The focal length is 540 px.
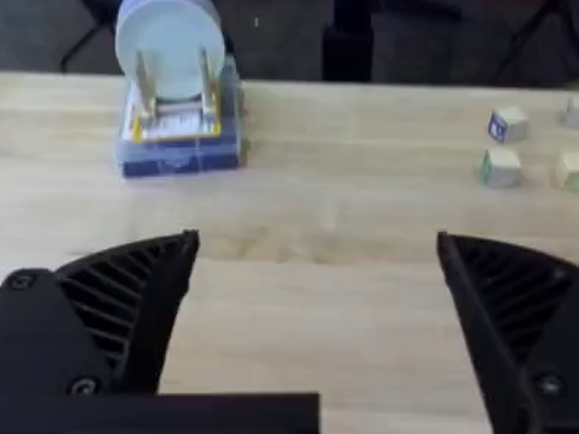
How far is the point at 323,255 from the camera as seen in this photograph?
50.4cm

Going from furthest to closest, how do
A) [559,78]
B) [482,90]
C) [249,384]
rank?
[559,78] → [482,90] → [249,384]

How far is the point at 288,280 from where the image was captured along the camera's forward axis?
48.7cm

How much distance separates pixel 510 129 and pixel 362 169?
0.590ft

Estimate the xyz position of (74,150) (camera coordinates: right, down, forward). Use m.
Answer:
(-0.248, -0.077, 0.626)

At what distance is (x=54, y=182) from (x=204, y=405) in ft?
1.795

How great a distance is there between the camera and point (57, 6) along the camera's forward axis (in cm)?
281.6

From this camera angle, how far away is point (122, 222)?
21.33 inches

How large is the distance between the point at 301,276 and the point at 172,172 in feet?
0.649

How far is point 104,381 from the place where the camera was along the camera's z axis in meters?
0.112

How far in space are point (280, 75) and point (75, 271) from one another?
7.665 feet

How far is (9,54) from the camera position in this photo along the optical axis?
245.9 cm

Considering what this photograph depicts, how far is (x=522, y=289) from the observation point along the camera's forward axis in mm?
141

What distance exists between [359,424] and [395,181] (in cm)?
26.9

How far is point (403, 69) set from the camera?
2.386 meters

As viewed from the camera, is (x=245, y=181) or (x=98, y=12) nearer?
(x=245, y=181)

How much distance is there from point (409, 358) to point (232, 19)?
2.656 metres

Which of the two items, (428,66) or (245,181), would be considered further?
(428,66)

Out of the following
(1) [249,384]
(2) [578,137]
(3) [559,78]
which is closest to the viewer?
(1) [249,384]

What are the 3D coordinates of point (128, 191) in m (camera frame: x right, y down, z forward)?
(-0.170, -0.027, 0.573)

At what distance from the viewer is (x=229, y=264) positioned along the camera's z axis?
1.643 ft

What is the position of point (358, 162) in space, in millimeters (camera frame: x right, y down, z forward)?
(78, -62, 599)

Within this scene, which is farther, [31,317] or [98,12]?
[98,12]
